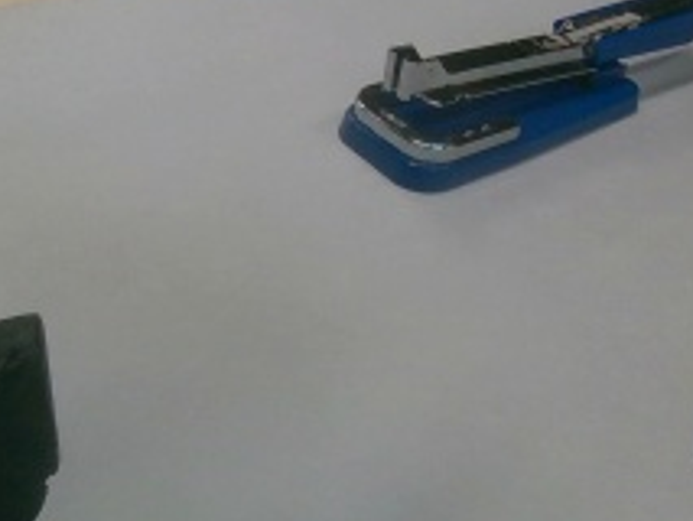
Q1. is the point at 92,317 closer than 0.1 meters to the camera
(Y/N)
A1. N

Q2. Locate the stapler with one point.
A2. 548,83

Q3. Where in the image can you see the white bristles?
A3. I can't see the white bristles here.

